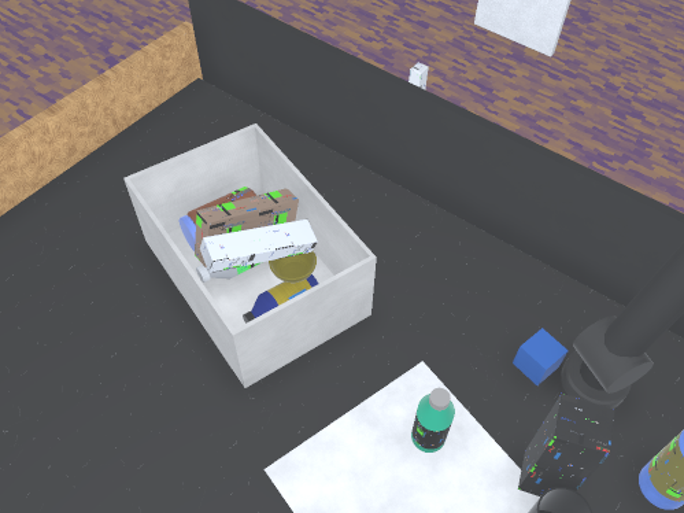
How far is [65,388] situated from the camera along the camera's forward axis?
3.617 feet

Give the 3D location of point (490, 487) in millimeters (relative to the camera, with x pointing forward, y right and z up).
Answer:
(1004, 229, -358)

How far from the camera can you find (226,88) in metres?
1.61

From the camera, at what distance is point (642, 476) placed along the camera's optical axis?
1.00 metres

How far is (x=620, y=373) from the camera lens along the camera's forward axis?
98.5 cm

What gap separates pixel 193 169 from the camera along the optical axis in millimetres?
1232

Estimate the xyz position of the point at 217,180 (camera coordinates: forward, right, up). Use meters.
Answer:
(1.286, -0.237, 0.145)

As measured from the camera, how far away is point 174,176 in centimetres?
121.6

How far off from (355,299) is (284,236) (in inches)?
6.29

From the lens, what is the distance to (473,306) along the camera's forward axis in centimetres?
121.2

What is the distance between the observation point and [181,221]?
4.054 feet

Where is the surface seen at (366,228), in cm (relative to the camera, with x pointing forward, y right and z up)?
(132.4, 5.0, 5.6)

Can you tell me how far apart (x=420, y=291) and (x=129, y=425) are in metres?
0.55

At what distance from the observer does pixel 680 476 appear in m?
0.90
